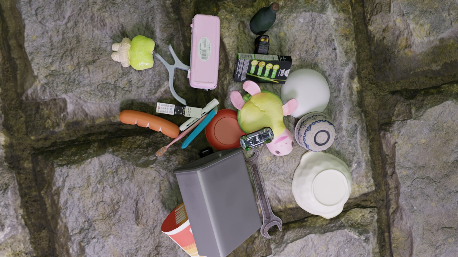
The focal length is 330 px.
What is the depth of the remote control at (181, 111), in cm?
90.0
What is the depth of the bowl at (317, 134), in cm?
92.7
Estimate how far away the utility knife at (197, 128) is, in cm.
90.9
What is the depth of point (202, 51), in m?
0.86
